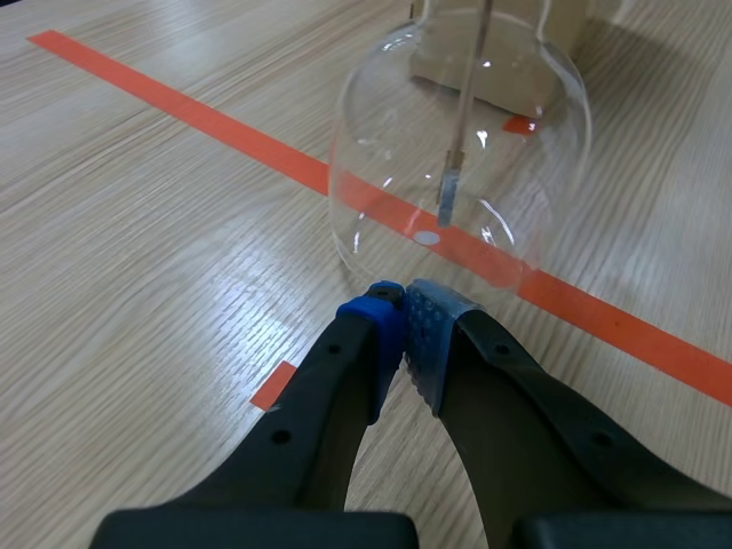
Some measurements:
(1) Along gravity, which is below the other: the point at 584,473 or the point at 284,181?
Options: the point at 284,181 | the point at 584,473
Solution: the point at 284,181
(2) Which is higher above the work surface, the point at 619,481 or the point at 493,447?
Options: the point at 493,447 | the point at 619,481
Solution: the point at 619,481
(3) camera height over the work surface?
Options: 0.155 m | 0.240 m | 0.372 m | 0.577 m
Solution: 0.155 m
